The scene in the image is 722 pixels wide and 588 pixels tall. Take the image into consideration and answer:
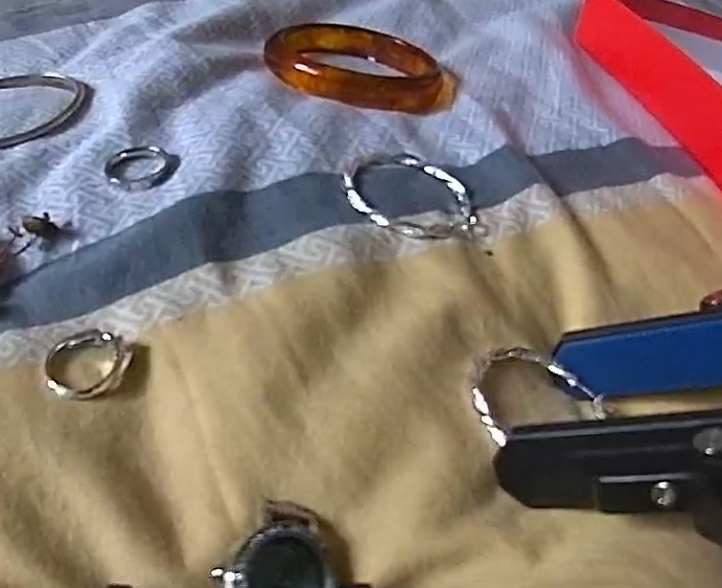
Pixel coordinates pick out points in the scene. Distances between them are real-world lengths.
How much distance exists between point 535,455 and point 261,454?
54mm

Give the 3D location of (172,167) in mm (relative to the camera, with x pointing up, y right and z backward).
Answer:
(40, -55, -188)

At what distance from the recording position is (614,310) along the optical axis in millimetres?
165

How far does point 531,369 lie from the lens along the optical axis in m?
0.147

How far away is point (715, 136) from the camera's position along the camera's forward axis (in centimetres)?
23.8

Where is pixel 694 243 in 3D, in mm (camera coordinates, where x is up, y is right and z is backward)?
(23, 116, -203)

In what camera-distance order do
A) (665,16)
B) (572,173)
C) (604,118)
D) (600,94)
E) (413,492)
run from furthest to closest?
(665,16)
(600,94)
(604,118)
(572,173)
(413,492)

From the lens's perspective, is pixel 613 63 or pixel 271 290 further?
pixel 613 63

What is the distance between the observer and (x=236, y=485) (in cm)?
11.6

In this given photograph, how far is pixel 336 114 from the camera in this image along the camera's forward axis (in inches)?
8.79

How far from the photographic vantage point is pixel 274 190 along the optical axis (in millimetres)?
183

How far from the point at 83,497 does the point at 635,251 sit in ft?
0.557

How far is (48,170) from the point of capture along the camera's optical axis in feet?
0.610

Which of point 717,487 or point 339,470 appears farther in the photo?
point 339,470

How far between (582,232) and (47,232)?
15.6 centimetres

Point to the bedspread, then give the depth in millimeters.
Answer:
(0,484), 107 millimeters

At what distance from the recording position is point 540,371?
147mm

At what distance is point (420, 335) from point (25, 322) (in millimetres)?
95
